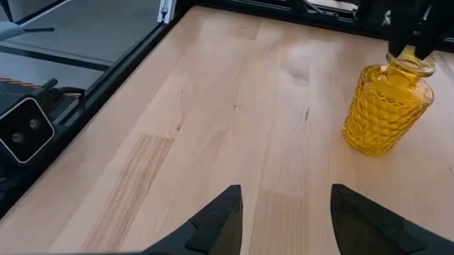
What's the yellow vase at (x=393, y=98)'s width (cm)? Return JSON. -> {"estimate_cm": 6.8}
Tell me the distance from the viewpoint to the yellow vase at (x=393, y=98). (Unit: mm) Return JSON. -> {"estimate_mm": 253}
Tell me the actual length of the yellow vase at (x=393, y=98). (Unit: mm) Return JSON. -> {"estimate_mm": 105}
